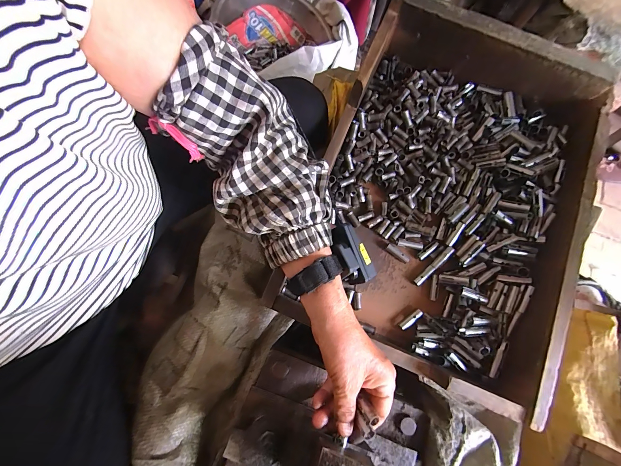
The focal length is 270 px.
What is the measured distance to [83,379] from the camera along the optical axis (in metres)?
0.326

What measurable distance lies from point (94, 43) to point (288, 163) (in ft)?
0.541

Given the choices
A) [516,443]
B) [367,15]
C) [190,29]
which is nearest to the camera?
[190,29]

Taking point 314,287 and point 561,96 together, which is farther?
point 561,96

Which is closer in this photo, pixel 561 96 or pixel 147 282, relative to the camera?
pixel 561 96

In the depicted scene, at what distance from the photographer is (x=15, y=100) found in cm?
15.4

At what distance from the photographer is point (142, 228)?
31.5 cm

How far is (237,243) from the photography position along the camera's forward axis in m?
0.402

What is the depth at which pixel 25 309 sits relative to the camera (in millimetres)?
228

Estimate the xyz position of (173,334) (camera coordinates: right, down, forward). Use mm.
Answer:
(-194, 144, 386)

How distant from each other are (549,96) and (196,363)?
624 mm

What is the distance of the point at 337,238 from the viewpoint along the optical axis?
0.309m

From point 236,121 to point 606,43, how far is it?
86.1 centimetres

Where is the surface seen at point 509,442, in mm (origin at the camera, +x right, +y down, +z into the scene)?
(245, 260, 336)

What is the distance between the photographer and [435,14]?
0.363 metres

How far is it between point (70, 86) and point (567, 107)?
581 millimetres

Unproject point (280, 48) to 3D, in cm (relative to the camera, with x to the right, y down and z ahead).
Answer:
(-8.2, -50.6, 74.6)

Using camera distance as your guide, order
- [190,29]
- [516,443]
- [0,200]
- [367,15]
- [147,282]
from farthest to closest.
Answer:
[367,15], [147,282], [516,443], [190,29], [0,200]

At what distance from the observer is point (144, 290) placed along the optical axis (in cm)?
57.5

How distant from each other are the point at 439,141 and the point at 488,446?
1.308ft

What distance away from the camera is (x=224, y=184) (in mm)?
270

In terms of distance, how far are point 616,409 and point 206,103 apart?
2.190 ft

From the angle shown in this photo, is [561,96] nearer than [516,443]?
No
